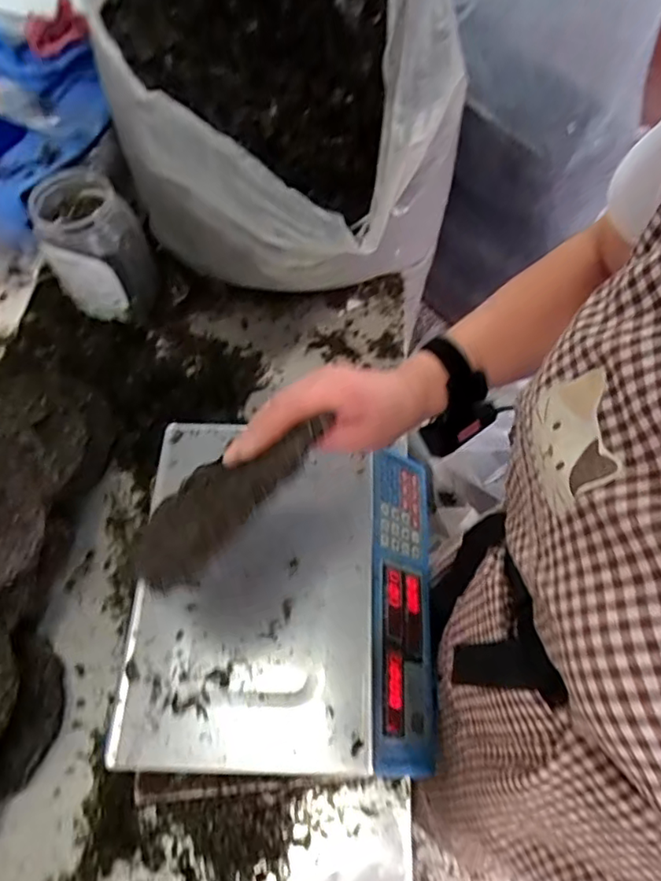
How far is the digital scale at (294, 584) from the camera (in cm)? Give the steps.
Opposite edges: (237, 425), (237, 775)
True size ≈ 36.6 cm
Size in pixels = 775 − 425 = 350 px
Focal length ≈ 580 px
Depth = focal length × true size / size in pixels = 580 × 36.6 / 350 = 60.7 cm
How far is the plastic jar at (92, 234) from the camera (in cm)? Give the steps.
Opposite edges: (53, 176), (141, 322)
True size ≈ 25.4 cm
Size in pixels = √((141 − 53)² + (322 − 176)²) = 170 px
Depth = focal length × true size / size in pixels = 580 × 25.4 / 170 = 86.7 cm
